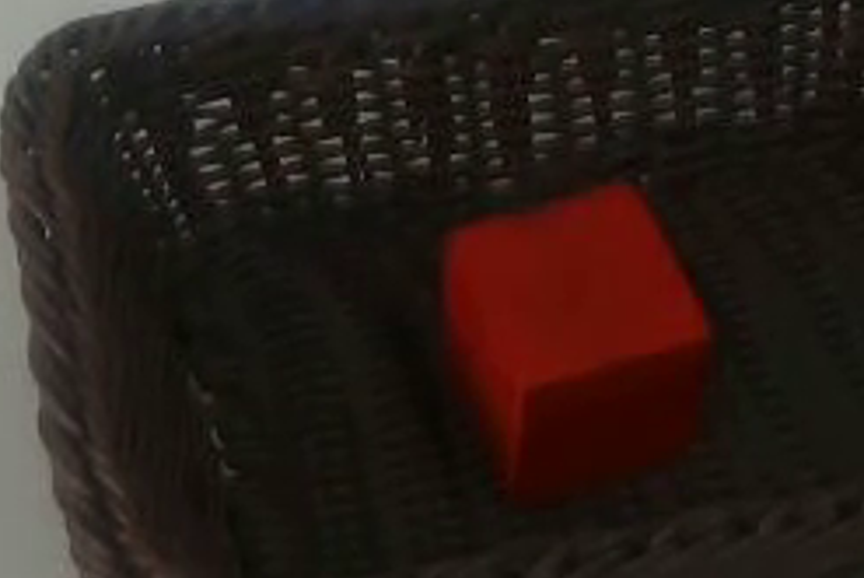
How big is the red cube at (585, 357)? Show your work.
Actual size ~ 6.7 cm
Endpoints: (537, 213), (625, 475)
Size in the image = sqrt((625 - 537)**2 + (475 - 213)**2) = 276 px
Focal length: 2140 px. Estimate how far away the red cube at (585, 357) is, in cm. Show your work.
Distance = focal length * actual size / size in the image = 2140 * 6.7 / 276 = 51.9 cm
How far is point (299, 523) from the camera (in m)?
0.52
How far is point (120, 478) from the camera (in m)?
0.46
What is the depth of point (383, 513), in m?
0.52
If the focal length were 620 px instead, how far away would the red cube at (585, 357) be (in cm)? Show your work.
Distance = focal length * actual size / size in the image = 620 * 6.7 / 276 = 15.1 cm
